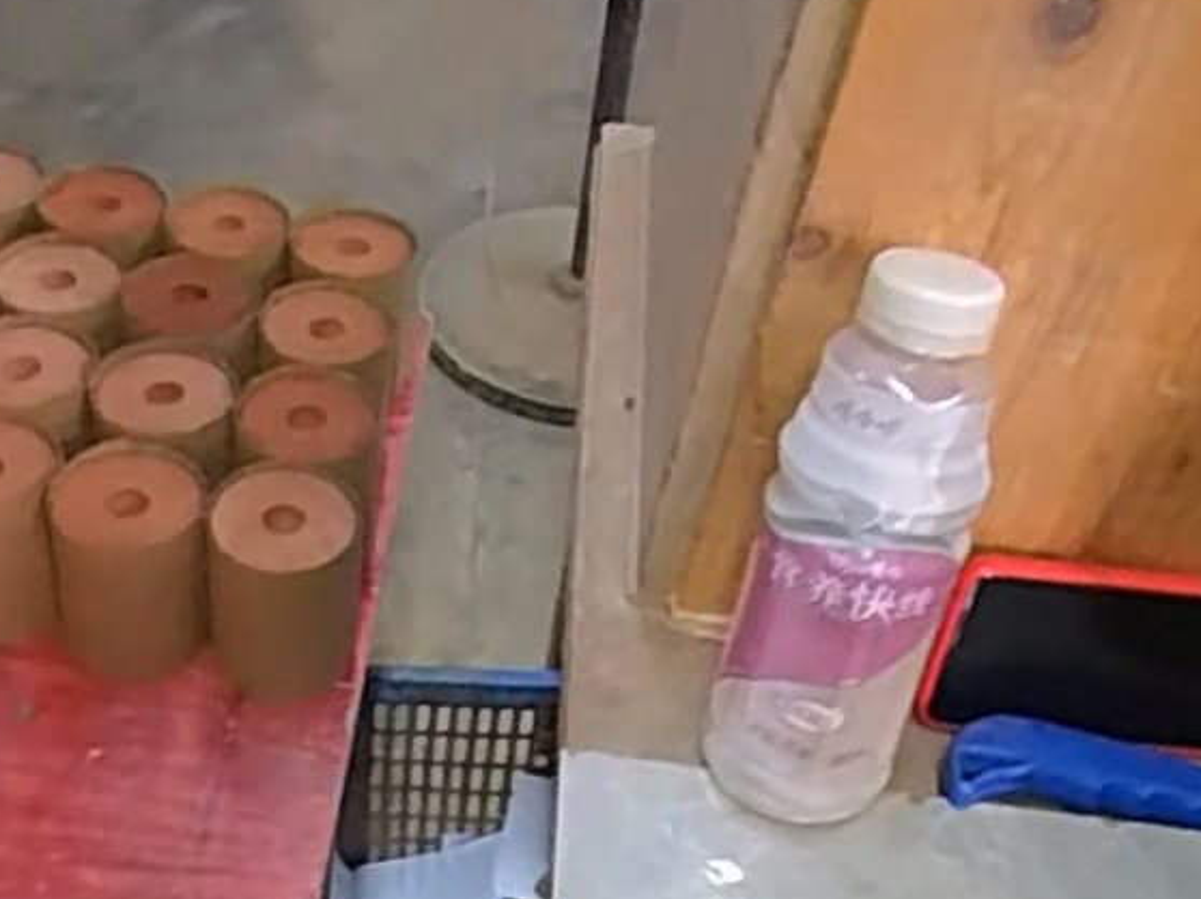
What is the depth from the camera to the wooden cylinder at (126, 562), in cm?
82.2
